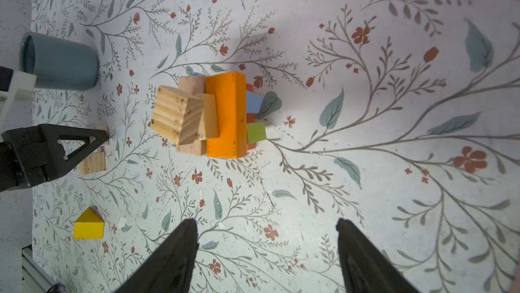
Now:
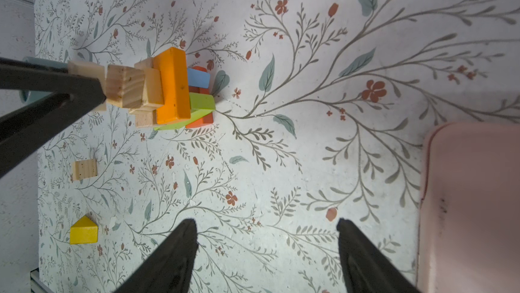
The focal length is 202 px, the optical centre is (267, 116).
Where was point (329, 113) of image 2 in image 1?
[408, 171]
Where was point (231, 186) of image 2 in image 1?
[272, 220]
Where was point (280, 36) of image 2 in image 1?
[355, 70]
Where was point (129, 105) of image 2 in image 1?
[184, 141]
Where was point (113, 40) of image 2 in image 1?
[133, 25]
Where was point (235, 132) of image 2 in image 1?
[283, 164]
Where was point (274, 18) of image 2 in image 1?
[349, 47]
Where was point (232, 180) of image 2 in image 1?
[273, 214]
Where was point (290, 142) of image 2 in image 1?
[352, 190]
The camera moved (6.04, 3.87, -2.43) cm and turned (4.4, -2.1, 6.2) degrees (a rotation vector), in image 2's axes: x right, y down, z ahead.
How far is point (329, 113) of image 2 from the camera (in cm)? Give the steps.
Match in image 1: (408, 171)
Lens distortion: small
Corrected for the turn = (408, 171) rotated by (-4.4, 2.1, -6.2) degrees = (429, 173)
Shift in x = 429 - 329 = 100 px
Pixels from centre = 429 - 267 = 162 px
Depth = (focal length · move right - pixels from centre · move ahead) / shift = (202 · 6.04 - 162 · (-2.43)) / 100 = (1220.08 - (-393.66)) / 100 = 1613.74 / 100 = 16.1 cm
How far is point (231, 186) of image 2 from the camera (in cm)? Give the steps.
Match in image 1: (272, 220)
Lens distortion: small, but non-square pixels can throw off triangulation
Depth by eye ≈ 21.1 cm
